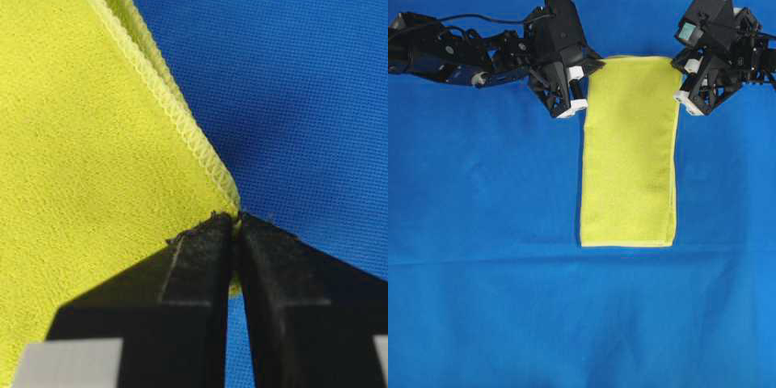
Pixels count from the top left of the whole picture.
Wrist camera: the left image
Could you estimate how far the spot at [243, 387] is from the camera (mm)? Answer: Approximately 221 mm.
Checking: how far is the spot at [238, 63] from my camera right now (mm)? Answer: Approximately 236 mm.
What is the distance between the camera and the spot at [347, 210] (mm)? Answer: Approximately 231 mm.
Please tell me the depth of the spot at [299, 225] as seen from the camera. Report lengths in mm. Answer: Approximately 228 mm.
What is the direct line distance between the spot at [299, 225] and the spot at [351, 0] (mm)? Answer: Approximately 95 mm.
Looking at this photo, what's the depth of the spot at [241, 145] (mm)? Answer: Approximately 232 mm.
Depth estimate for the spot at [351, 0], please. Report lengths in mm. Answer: Approximately 241 mm.
